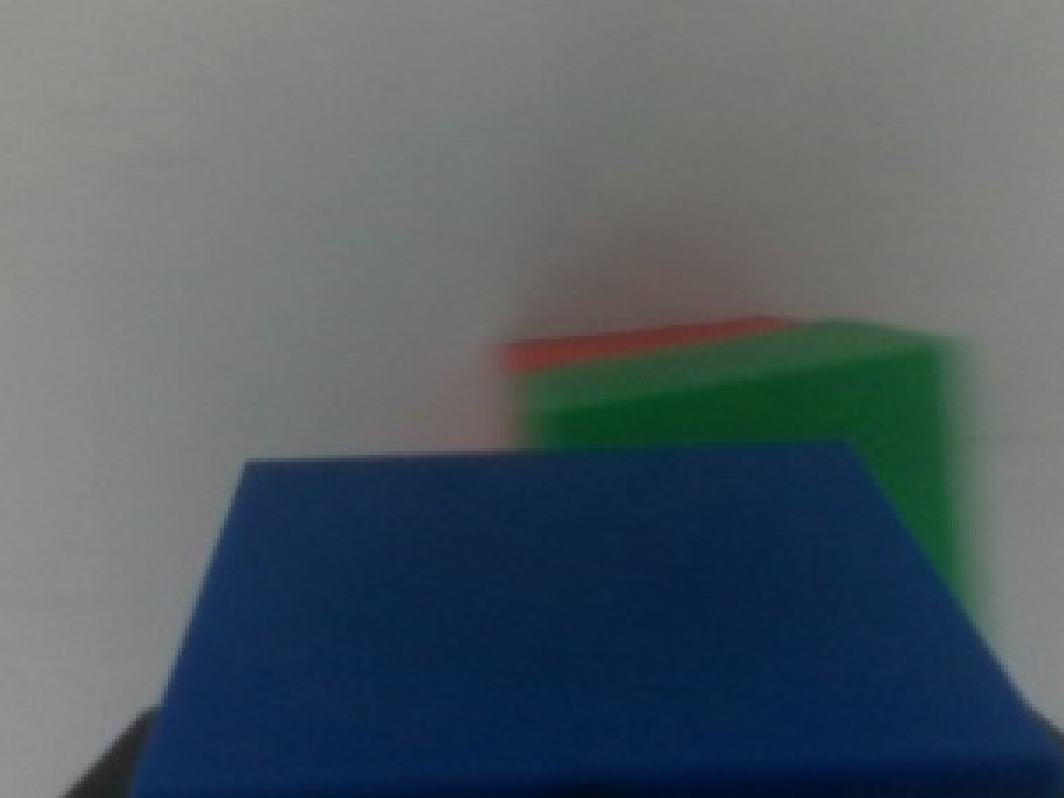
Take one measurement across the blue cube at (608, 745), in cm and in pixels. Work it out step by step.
Physical span ~ 6.1 cm
Edges: (148, 745), (1055, 745)
Apparent span = 1055 - 148 = 907 px
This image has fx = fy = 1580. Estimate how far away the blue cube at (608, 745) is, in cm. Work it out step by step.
Depth = focal length * physical span / apparent span = 1580 * 6.1 / 907 = 10.6 cm
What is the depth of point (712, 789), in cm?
11.5
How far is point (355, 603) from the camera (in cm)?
15.3
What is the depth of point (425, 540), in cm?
17.3
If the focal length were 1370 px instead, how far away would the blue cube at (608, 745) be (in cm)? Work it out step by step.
Depth = focal length * physical span / apparent span = 1370 * 6.1 / 907 = 9.2 cm
